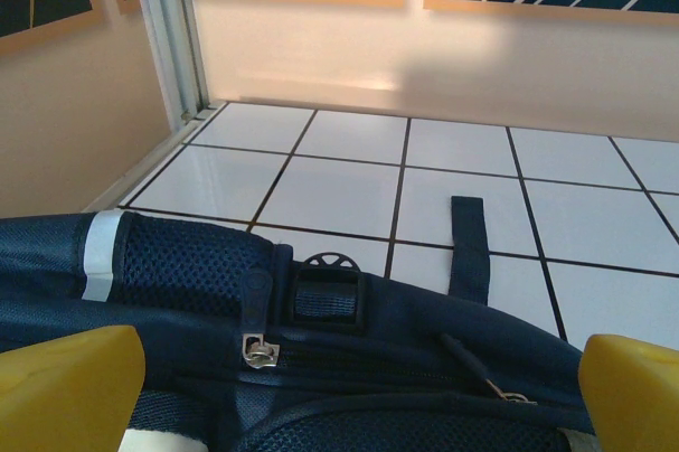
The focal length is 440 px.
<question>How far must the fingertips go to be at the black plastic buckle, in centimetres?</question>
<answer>Roughly 9.1 centimeters.</answer>
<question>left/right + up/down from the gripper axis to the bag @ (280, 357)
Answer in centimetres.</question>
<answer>Left 3.0 centimeters / down 5.7 centimeters.</answer>
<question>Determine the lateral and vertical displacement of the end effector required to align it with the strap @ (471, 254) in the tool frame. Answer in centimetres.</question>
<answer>Right 7.4 centimeters / down 9.3 centimeters.</answer>
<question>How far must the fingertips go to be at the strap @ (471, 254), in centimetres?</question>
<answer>Roughly 21.1 centimeters.</answer>
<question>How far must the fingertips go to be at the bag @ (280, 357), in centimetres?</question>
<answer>Roughly 8.3 centimeters.</answer>
